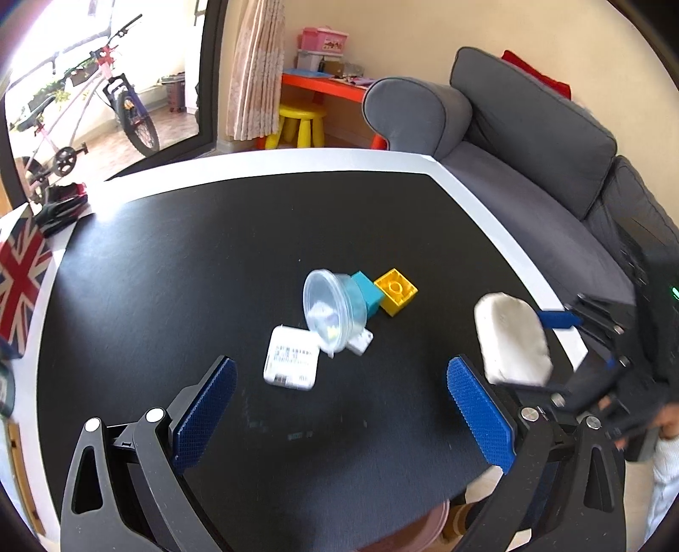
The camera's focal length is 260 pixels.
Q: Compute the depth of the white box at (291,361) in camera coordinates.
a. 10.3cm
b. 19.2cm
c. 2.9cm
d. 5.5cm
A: b
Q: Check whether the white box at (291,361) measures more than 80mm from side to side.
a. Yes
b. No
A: b
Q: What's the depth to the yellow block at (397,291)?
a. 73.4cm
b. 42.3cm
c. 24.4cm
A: c
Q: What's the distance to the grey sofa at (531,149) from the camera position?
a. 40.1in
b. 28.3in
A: b
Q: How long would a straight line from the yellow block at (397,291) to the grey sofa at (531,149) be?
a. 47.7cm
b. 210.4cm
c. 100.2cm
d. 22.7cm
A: c
